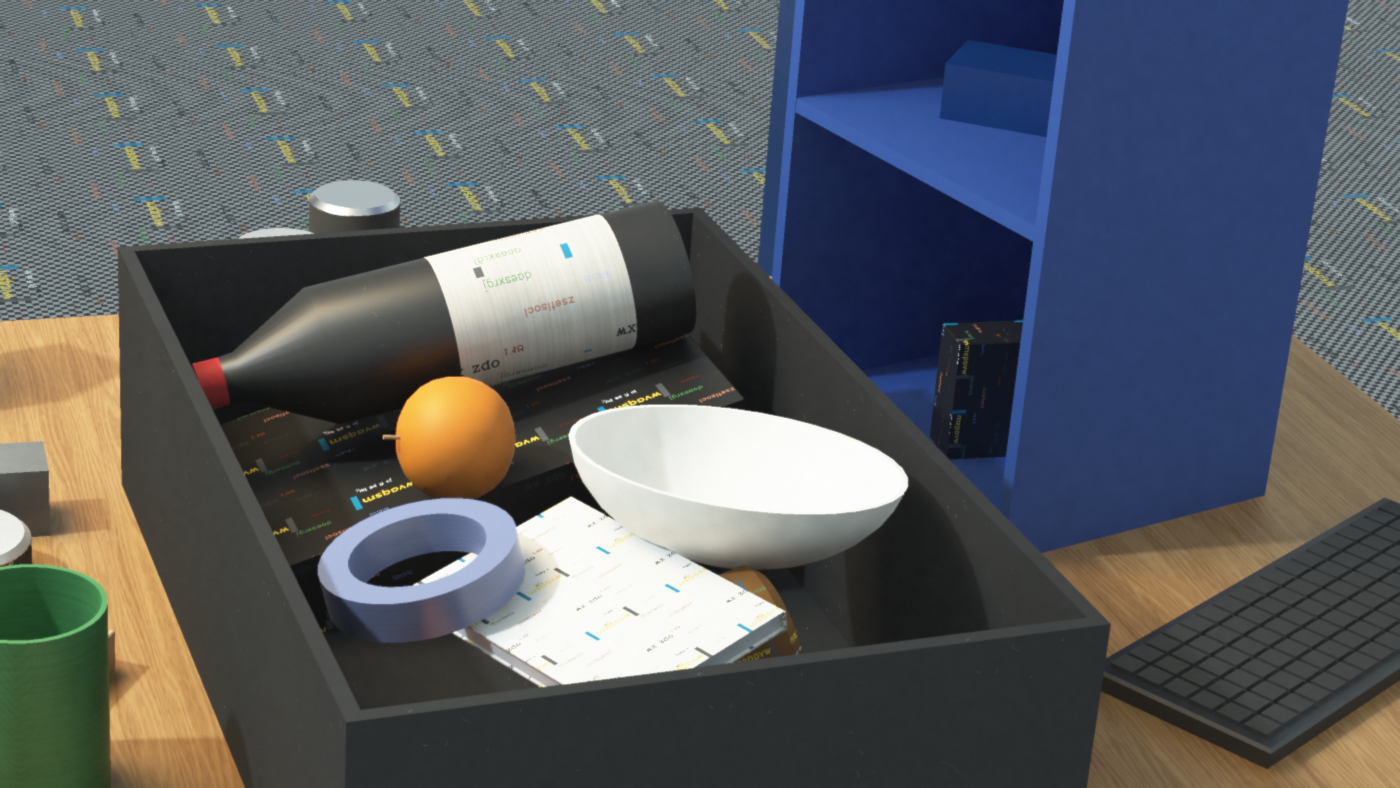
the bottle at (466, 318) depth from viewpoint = 1.75 metres
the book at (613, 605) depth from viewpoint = 1.51 metres
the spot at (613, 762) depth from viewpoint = 1.38 metres
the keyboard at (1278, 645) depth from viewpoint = 1.76 metres
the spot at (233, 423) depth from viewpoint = 1.85 metres
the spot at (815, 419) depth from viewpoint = 1.77 metres
